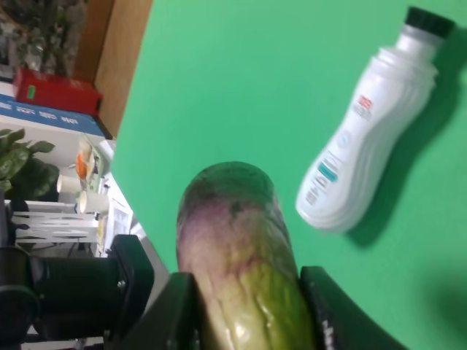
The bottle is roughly 3.5cm across.
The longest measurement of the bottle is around 14.2cm.
